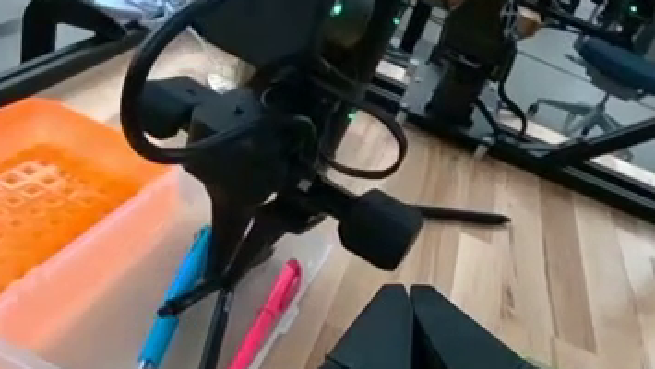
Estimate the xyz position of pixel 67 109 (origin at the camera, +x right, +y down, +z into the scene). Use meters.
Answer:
(-0.208, -0.059, 0.492)

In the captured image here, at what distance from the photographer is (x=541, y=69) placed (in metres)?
3.811

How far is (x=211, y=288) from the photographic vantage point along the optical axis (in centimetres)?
37.9

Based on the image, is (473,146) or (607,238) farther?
(473,146)

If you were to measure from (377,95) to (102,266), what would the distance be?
46.1 centimetres

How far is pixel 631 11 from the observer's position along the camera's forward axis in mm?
1704

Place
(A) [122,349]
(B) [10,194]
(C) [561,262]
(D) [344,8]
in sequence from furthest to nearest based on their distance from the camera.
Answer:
(C) [561,262], (B) [10,194], (A) [122,349], (D) [344,8]

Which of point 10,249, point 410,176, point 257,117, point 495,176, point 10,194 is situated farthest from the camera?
point 495,176

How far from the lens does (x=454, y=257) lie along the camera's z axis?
1.767 feet

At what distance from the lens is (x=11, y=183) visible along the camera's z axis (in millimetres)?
442

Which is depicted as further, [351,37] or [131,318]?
[131,318]

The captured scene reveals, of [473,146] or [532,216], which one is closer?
[532,216]

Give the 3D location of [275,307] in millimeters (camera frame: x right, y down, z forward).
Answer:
(-35, 84, 409)

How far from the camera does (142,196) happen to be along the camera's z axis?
1.373 ft

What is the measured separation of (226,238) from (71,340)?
10.5 cm

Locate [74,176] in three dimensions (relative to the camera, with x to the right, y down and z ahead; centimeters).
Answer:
(-19.4, -0.6, 47.0)

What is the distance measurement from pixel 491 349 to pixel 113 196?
43.0 centimetres

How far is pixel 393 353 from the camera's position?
0.249 feet

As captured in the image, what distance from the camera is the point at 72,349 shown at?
13.50 inches

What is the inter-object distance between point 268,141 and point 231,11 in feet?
0.217

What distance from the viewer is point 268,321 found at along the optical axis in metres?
0.398

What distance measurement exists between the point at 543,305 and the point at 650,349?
0.103 m

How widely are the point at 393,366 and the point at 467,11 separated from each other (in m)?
0.649
